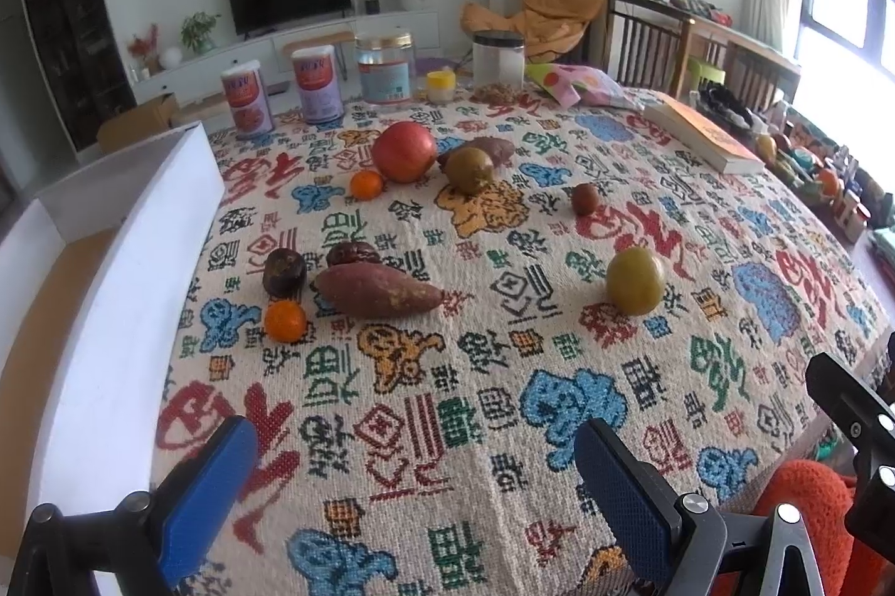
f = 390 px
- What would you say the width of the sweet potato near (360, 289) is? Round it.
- 0.04 m
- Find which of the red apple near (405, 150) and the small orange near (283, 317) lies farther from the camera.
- the red apple
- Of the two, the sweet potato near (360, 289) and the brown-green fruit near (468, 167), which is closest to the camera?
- the sweet potato
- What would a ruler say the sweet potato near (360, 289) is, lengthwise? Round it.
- 0.09 m
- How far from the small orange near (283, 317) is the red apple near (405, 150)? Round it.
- 0.21 m
